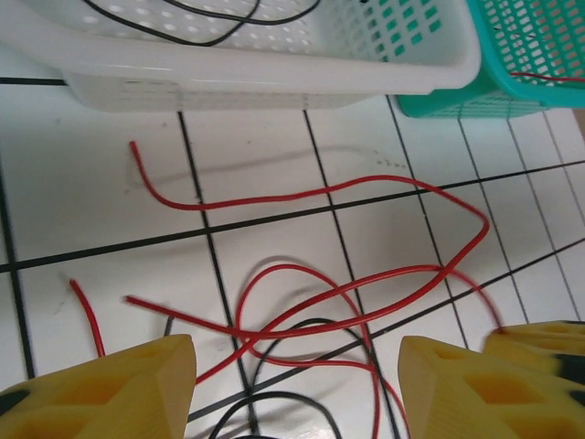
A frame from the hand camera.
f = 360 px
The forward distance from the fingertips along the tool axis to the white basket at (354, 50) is 25.1 cm.
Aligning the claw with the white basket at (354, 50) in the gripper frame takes 4.8 cm to the right and 6.7 cm up.
